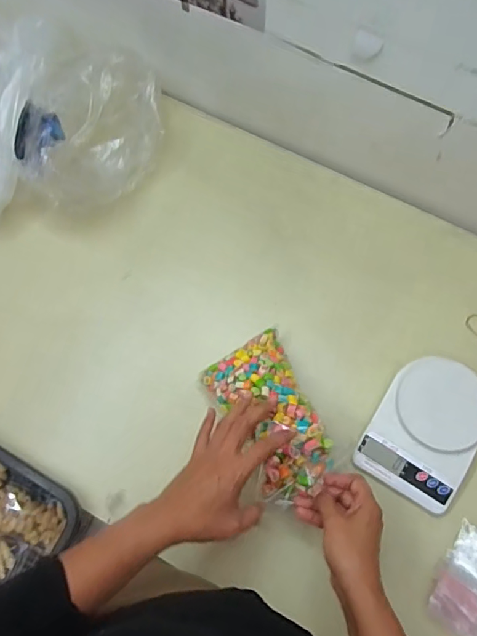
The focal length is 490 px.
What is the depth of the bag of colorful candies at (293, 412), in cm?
59.1
